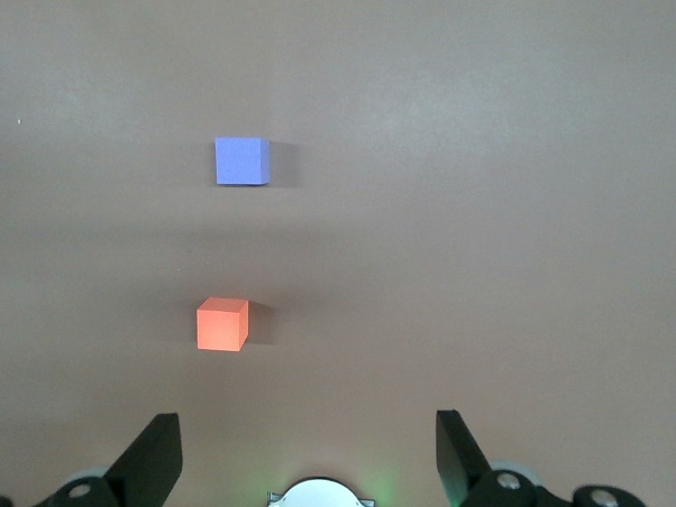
How far away does the surface at (638, 219) sit from the point where this was shot?

I'd estimate 24.3 inches.

Tell me how far into the scene the surface at (190, 143) sits, measured from the camera.

24.5 inches from the camera.

Please estimate how far the surface at (638, 219) lies from the surface at (213, 495).

The distance is about 32.0 inches.

What depth does the camera see the surface at (399, 302) at?

About 25.9 inches from the camera.

Quick check: how far is the surface at (532, 34) from the surface at (100, 227)?

It's about 26.4 inches.

Estimate how far from the lens the surface at (100, 227) is.

That's 25.8 inches.

Nearer to camera: the surface at (393, 269), or the surface at (213, 495)?

The surface at (393, 269) is closer.

Between the surface at (190, 143) and the surface at (393, 269), how far is it?

They're about 13.7 inches apart.

